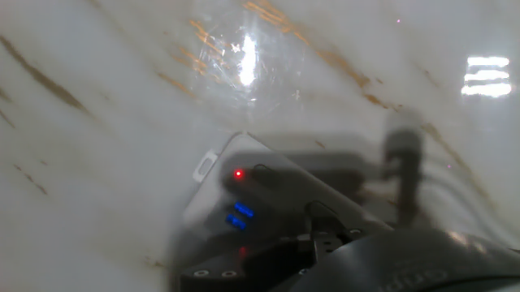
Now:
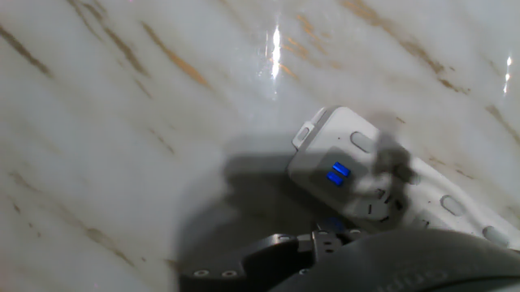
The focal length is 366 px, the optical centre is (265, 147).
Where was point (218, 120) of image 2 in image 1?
[100, 151]
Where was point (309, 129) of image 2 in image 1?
[212, 160]
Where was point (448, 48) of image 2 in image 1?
[373, 57]
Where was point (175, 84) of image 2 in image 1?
[44, 110]
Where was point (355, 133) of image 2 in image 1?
[258, 166]
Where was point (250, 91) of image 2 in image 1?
[138, 114]
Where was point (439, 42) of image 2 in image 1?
[363, 50]
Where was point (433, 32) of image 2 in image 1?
[355, 39]
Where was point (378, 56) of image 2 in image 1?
[291, 68]
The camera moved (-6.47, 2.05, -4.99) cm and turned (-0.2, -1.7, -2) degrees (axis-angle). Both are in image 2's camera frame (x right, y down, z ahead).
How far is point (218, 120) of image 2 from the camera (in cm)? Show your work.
Match in image 1: (100, 151)
Lens distortion: small
Corrected for the turn = (100, 151) rotated by (0.2, 1.7, 2) degrees = (113, 144)
Shift in x = 113 − 218 = -105 px
Pixels from centre = 113 − 265 = -152 px
Depth = (focal length × move right − pixels from centre × move ahead) / shift = (366 × (-6.47) − (-152) × (-4.99)) / (-105) = (-2368.02 − 758.48) / (-105) = -3126.5 / (-105) = 29.8 cm
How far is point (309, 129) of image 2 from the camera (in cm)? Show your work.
Match in image 1: (212, 160)
Lens distortion: small
Corrected for the turn = (212, 160) rotated by (0.2, 1.7, 2) degrees = (223, 157)
Shift in x = 223 − 309 = -86 px
Pixels from centre = 223 − 265 = -42 px
Depth = (focal length × move right − pixels from centre × move ahead) / shift = (366 × (-6.47) − (-42) × (-4.99)) / (-86) = (-2368.02 − 209.58) / (-86) = -2577.6 / (-86) = 30.0 cm
